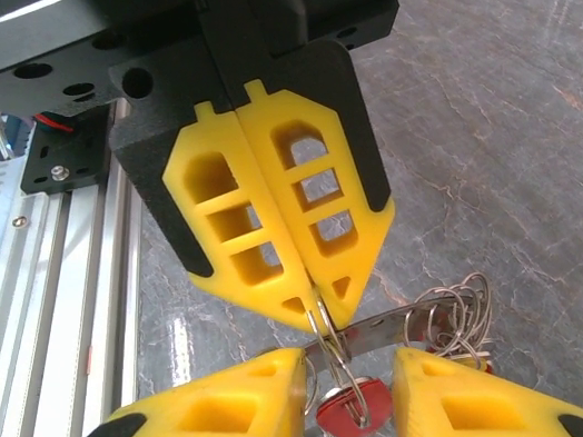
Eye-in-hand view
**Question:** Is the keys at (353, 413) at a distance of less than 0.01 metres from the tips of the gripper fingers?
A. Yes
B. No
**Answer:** B

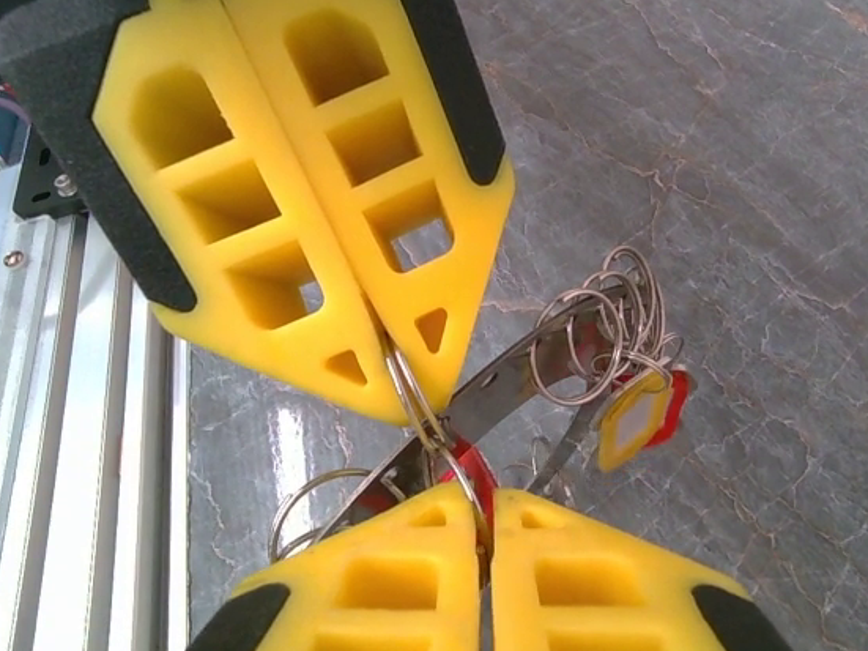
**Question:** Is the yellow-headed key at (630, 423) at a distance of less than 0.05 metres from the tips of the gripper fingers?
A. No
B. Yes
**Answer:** A

